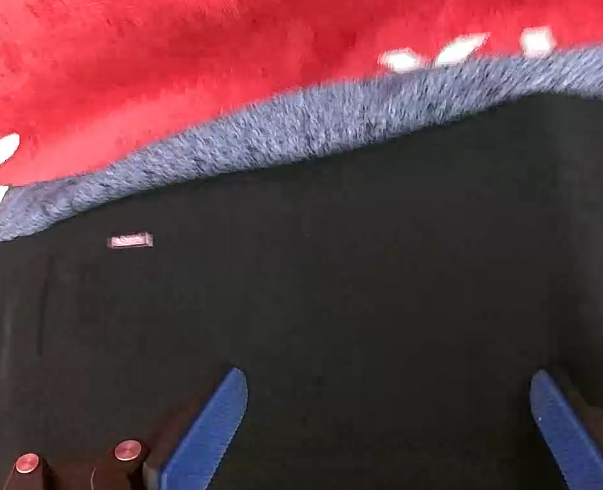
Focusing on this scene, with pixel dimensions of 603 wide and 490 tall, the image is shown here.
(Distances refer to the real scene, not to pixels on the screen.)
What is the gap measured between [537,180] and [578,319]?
4.8cm

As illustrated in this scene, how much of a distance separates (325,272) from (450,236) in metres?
0.042

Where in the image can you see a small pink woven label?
[131, 240]

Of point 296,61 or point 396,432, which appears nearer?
point 396,432

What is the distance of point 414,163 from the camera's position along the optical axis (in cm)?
13.2

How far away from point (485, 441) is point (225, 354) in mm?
89

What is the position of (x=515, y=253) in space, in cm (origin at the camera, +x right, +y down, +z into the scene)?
(6.5, 0.2, 10.9)

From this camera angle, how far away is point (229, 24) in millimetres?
203

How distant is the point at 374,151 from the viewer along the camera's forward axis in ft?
0.457

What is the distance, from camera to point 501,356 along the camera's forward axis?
3.98 inches

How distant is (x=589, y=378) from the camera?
3.46 inches

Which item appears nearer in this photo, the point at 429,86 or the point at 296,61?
the point at 429,86

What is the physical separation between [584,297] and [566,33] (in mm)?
156

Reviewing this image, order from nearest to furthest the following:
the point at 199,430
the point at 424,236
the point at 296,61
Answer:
the point at 199,430, the point at 424,236, the point at 296,61

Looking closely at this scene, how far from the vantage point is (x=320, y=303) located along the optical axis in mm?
126

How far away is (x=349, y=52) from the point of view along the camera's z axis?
0.206m

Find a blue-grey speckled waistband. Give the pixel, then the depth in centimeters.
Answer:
(320, 124), 14.9 centimeters

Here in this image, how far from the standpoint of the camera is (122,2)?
176 mm

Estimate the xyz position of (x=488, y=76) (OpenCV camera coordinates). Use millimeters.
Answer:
(69, -67, 131)
